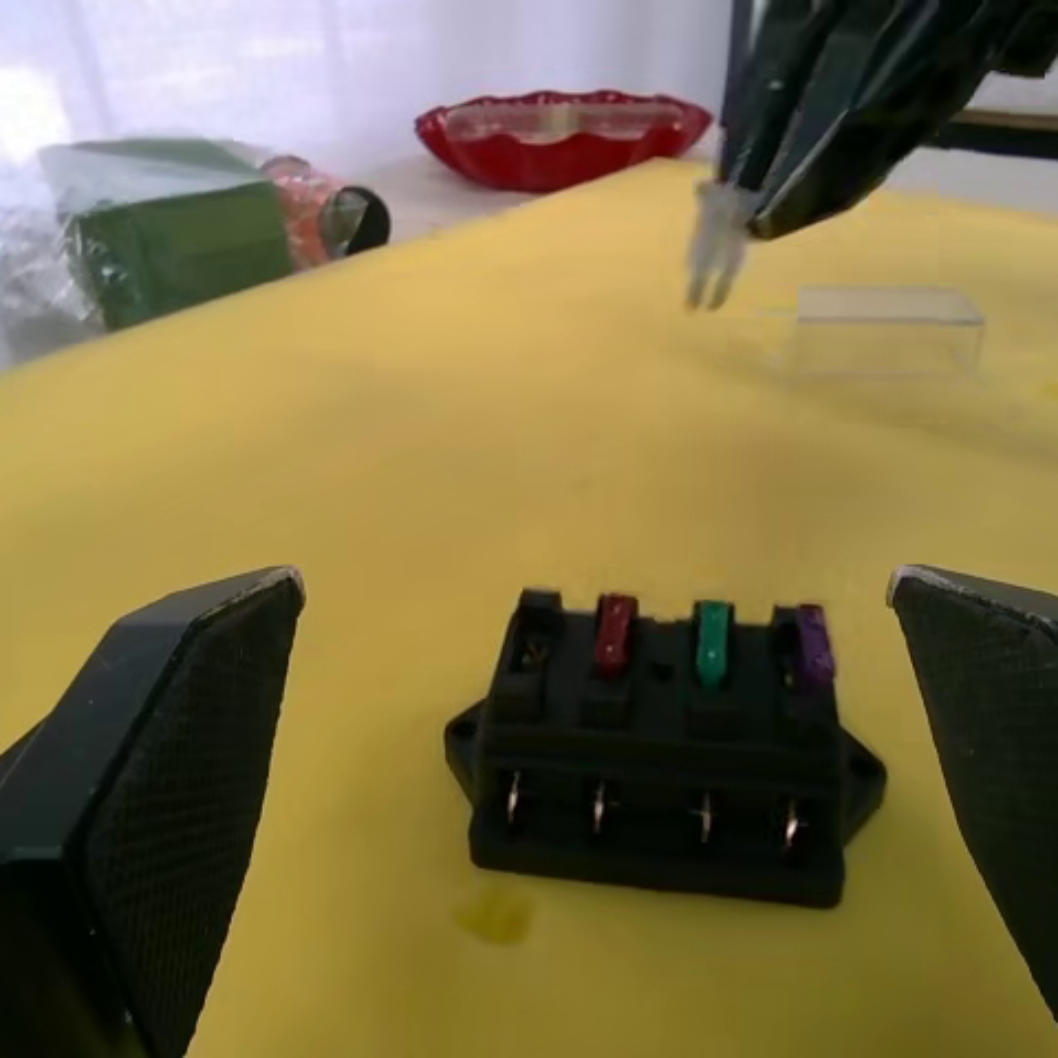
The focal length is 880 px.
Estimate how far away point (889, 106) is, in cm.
13.9
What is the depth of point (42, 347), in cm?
41.7
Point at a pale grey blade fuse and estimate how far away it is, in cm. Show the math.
Pixel: (710, 247)
Edges: (689, 241), (746, 251)
Apparent size = √((746 − 689)² + (251 − 241)²) = 58 px
Physical size ≈ 1.0 cm
Distance = focal length × physical size / apparent size = 880 × 1.0 / 58 = 15.2 cm
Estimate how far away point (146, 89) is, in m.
0.718
